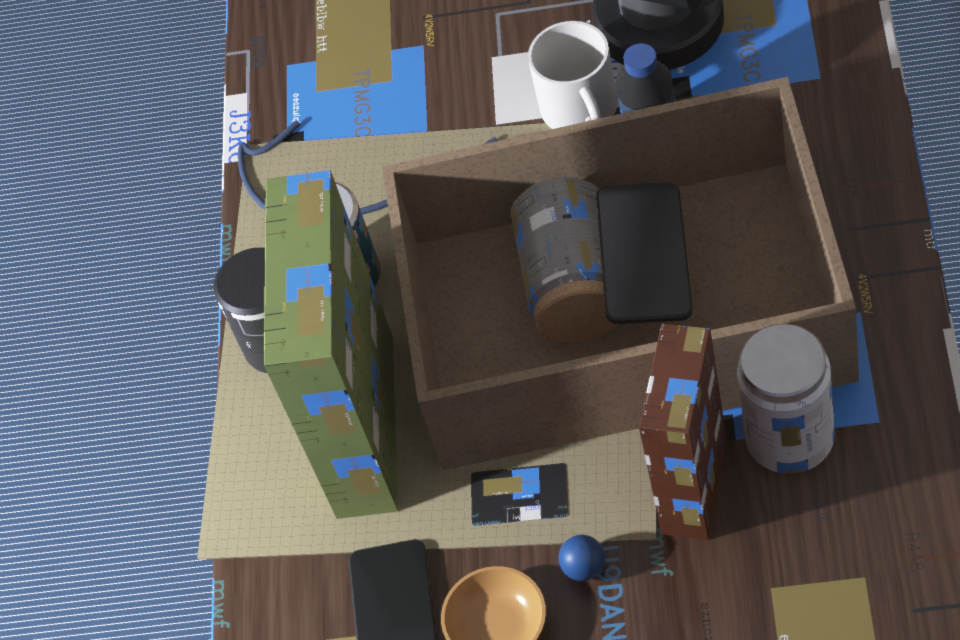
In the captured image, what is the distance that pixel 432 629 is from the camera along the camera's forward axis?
1874 mm

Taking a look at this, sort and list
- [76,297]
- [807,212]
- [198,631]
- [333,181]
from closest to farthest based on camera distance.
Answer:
[333,181]
[807,212]
[198,631]
[76,297]

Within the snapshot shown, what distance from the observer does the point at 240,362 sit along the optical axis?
81.40 inches

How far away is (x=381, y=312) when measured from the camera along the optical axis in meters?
2.005

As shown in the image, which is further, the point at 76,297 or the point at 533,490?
the point at 76,297

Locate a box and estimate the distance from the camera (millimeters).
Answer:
(329, 344), 1739 millimeters

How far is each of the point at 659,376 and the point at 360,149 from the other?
1.770 ft

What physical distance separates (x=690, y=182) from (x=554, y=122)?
0.154 metres

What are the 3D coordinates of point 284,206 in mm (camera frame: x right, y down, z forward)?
(-163, -95, 1822)

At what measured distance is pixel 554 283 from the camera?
6.407ft

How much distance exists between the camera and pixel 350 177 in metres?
2.166

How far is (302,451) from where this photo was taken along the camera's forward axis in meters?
2.002

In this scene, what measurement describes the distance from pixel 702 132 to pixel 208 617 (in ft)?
3.401

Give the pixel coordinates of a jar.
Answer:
(562, 258)

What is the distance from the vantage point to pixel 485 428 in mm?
1918

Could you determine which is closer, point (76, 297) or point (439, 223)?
point (439, 223)

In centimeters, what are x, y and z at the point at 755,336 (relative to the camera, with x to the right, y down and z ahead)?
(23.1, 1.4, 183.4)

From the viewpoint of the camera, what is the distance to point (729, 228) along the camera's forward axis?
2.054 m

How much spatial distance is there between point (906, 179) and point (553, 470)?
1.453ft
